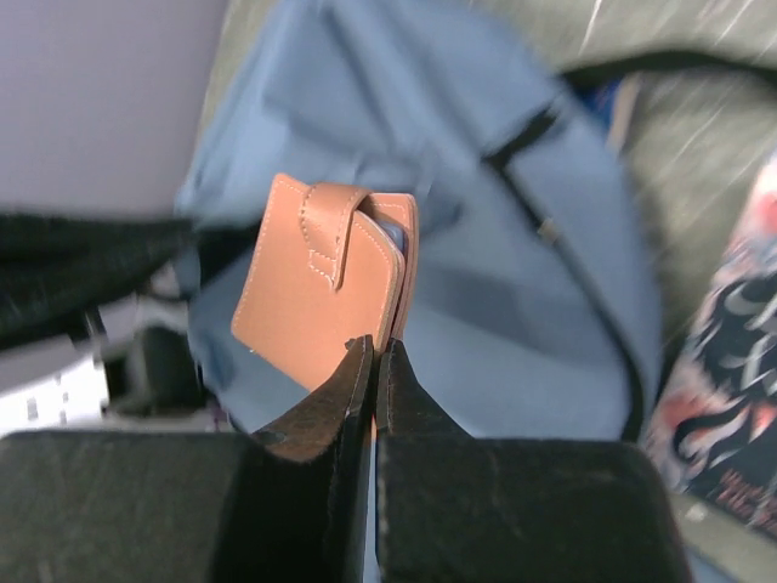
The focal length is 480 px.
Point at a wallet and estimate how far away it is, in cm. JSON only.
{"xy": [329, 279], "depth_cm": 16.4}
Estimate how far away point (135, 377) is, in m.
0.428
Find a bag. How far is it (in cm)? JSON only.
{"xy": [510, 243], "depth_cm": 26.9}
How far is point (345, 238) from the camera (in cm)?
15.4
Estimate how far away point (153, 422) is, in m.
0.450
